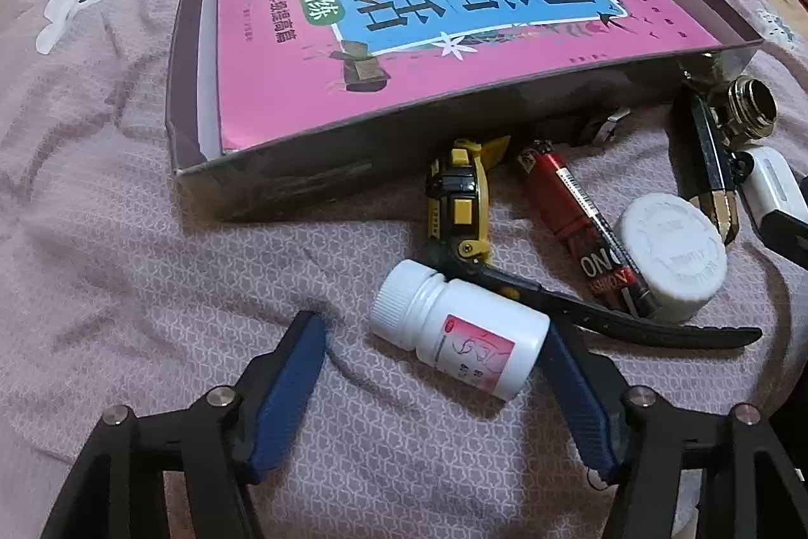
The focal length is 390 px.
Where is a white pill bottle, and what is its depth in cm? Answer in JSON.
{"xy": [468, 332], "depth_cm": 9.5}
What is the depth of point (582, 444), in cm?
7.3
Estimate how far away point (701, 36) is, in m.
0.192
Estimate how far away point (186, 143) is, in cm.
10.3
